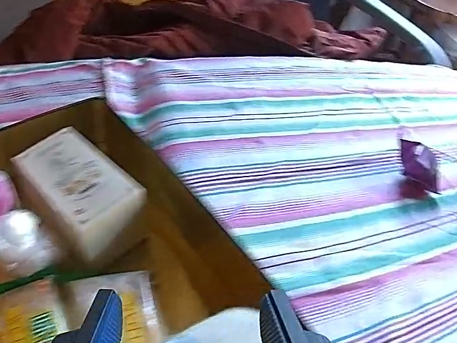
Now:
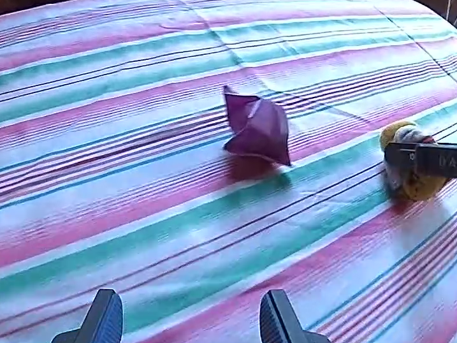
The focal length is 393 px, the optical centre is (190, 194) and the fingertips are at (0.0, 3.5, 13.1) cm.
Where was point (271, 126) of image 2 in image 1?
[429, 164]
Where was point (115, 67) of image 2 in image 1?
[316, 112]
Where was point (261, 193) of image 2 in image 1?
[421, 207]
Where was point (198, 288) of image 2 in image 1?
[391, 256]
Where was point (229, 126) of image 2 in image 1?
[401, 162]
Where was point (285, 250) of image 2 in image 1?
[438, 243]
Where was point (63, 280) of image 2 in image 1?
[304, 239]
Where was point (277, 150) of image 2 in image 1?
[432, 181]
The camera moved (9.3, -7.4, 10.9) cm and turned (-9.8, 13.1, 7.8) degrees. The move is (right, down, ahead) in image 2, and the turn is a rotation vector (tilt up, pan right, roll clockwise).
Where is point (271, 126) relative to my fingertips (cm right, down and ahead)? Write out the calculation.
Same point in image 1: (429, 164)
Lens distortion: too large to triangulate
Depth by eye ~ 27.1 cm
Right of the camera ~ 5.7 cm
Down from the camera ~ -4.8 cm
From the fingertips = (right, down, depth) - fingertips = (5.7, -4.8, 27.1) - (0.0, 3.5, 13.1) = (5.7, -8.3, 14.0) cm
If I closed now, would that point be between the fingertips? no
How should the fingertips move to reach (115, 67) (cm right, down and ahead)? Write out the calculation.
Same point in image 1: (316, 112)
Lens distortion: too large to triangulate
Depth by eye ~ 32.3 cm
Right of the camera ~ -6.5 cm
Down from the camera ~ -11.0 cm
From the fingertips = (right, down, depth) - fingertips = (-6.5, -11.0, 32.3) - (0.0, 3.5, 13.1) = (-6.5, -14.5, 19.2) cm
If I closed now, would that point be between the fingertips? no
